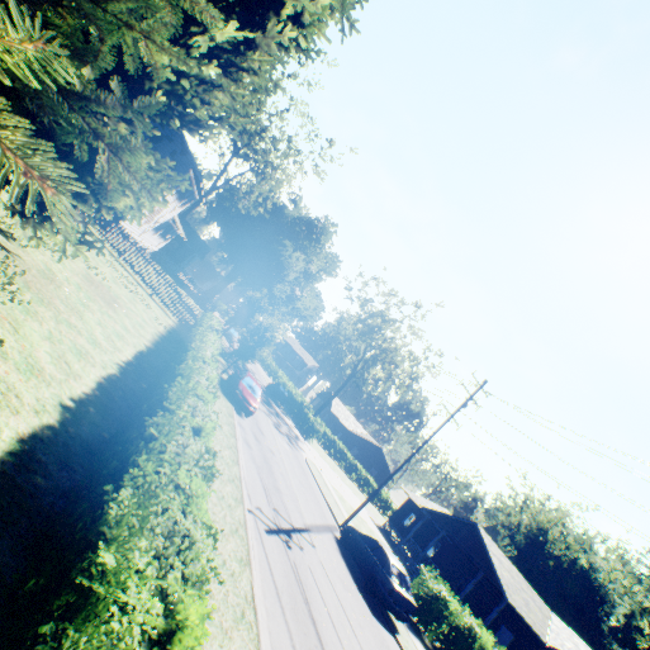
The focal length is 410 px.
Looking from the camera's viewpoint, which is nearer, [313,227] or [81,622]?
[81,622]

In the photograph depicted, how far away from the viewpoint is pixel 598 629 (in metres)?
54.5

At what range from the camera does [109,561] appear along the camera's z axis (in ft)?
10.2

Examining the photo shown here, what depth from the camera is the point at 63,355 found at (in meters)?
9.14

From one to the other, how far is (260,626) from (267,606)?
1212 mm

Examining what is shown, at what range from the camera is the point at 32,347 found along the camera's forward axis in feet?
26.8

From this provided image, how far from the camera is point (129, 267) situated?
27.3 m

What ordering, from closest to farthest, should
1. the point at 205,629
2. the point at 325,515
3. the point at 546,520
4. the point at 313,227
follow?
the point at 205,629 → the point at 325,515 → the point at 546,520 → the point at 313,227

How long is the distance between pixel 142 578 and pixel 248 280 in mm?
69432

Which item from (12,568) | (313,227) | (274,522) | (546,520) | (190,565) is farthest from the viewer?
(313,227)

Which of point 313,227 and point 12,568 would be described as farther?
point 313,227

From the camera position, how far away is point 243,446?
58.5 feet

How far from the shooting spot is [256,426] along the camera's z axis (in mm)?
24300

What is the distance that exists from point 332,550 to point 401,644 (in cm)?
390

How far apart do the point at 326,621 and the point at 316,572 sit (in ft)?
7.85

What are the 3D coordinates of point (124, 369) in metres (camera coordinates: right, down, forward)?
(-5.90, 1.27, 11.93)

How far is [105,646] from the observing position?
2.32m

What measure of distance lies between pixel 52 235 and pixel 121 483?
9.06 m

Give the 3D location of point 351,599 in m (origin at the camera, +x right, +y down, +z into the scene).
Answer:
(0.90, 9.52, 14.82)

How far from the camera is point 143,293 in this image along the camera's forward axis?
2458 cm

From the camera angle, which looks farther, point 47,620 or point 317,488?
point 317,488

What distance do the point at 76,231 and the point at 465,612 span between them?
26.0 meters

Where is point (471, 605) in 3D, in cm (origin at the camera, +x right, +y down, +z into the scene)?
(1153, 2193, 3375)
